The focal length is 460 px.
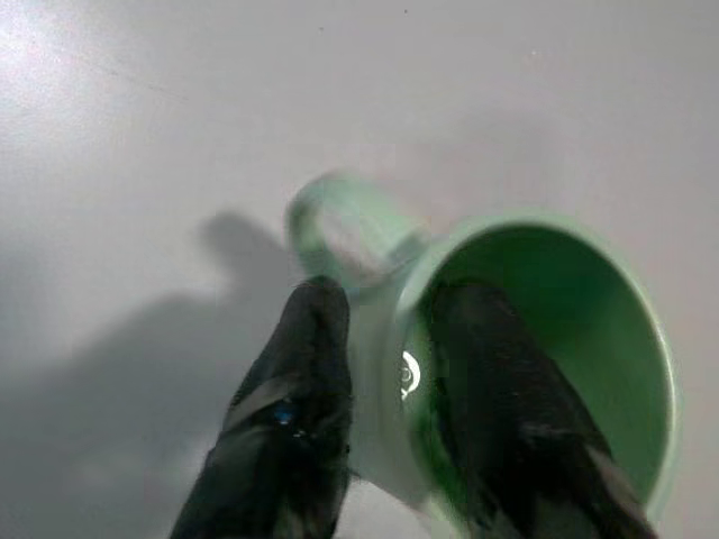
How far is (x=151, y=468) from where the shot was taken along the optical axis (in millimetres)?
147

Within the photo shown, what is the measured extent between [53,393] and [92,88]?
0.342ft

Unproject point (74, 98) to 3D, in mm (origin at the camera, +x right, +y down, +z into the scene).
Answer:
(-99, -57, 157)

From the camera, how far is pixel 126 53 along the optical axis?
0.547 ft

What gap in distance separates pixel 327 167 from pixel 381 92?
0.159 feet

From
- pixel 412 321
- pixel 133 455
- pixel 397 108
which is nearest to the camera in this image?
pixel 412 321

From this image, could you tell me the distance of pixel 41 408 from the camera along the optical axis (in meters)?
0.14

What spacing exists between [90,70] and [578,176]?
0.23 meters

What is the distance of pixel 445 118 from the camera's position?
219 mm

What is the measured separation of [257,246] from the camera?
171 mm

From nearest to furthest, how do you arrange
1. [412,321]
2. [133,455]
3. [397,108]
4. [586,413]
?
[586,413], [412,321], [133,455], [397,108]

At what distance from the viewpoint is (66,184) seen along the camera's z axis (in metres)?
0.15

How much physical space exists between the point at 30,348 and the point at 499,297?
0.14 meters

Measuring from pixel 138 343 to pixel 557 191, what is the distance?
20.6 cm

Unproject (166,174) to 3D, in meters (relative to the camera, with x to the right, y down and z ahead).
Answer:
(-0.070, -0.032, 0.163)

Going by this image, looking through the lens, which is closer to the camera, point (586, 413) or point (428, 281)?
point (586, 413)

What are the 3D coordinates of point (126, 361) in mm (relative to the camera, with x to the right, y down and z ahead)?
(-77, 32, 149)

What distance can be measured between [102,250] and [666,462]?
175 millimetres

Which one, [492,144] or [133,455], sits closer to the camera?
[133,455]

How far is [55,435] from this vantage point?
0.14 meters

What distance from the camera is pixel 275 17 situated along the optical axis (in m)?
0.19

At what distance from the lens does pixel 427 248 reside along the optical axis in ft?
0.34
